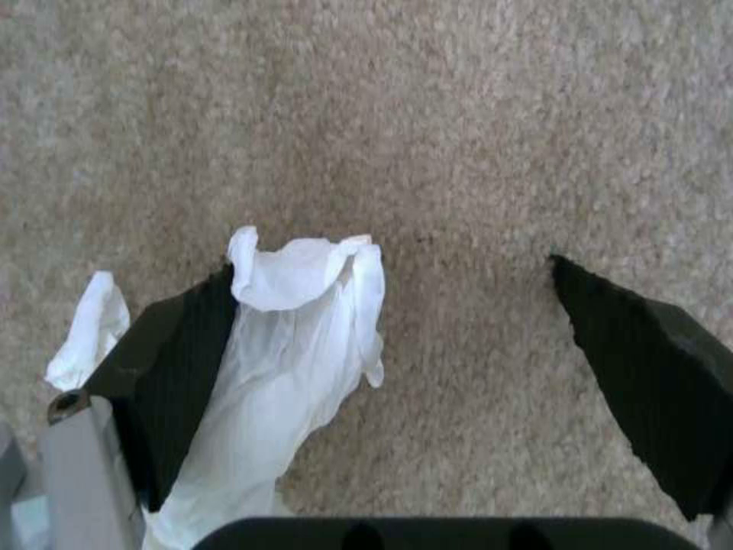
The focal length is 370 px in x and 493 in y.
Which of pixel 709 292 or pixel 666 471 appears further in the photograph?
pixel 709 292

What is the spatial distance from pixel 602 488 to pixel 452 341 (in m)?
0.062

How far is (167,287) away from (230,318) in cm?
2.7

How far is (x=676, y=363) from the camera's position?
7.5cm

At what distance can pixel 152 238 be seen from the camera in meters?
0.122

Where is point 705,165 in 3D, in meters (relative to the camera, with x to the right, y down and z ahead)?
(0.105, -0.025, 0.115)

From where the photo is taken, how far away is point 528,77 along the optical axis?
0.380ft

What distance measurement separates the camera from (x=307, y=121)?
11.9cm

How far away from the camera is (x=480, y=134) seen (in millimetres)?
117

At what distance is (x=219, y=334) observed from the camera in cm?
10.6

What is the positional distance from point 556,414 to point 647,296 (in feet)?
0.132

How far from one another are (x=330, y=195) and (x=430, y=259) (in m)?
0.036

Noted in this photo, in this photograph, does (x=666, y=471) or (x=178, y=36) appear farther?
(x=178, y=36)

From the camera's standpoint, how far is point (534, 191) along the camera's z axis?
118 mm

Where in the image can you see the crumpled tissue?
(289, 358)

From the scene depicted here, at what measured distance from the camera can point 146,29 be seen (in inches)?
4.61

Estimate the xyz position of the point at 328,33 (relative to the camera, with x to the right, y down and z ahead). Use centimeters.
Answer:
(-1.2, -5.6, 11.6)

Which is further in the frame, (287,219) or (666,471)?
(287,219)
